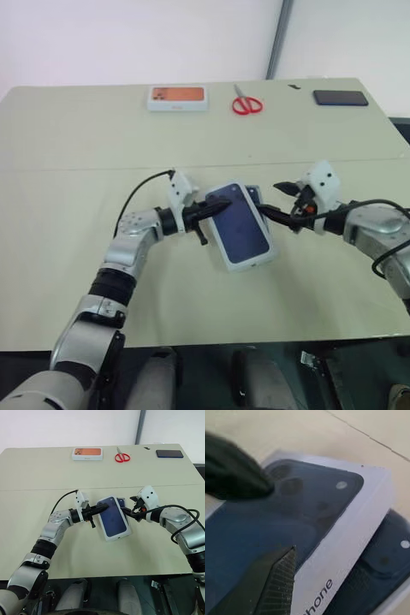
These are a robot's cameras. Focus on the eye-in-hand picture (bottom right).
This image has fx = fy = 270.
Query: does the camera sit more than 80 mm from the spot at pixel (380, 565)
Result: Yep
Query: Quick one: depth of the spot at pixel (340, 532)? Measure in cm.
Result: 15.2
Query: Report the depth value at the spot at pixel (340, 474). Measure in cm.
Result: 19.0
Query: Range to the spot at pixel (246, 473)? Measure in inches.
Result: 6.2
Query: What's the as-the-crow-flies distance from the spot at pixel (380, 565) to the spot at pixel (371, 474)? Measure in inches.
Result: 2.4
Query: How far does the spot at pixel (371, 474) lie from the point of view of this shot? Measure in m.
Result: 0.180
